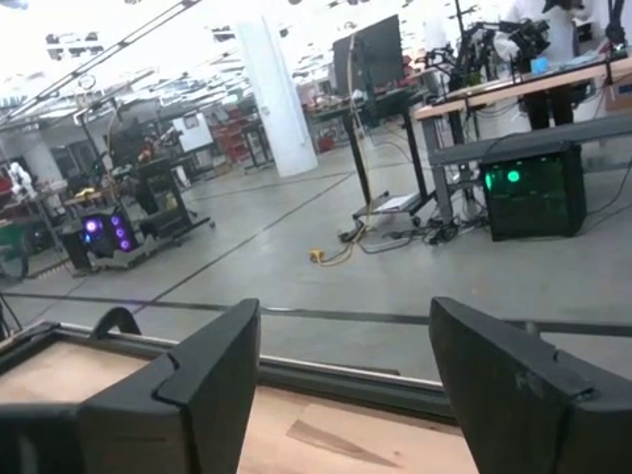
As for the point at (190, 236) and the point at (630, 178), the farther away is the point at (190, 236).
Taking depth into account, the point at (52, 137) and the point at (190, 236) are 209 cm apart.
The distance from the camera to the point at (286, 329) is 235 cm.
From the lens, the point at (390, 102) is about 303 cm away.
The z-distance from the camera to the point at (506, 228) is 261 cm.
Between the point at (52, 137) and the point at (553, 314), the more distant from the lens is the point at (52, 137).
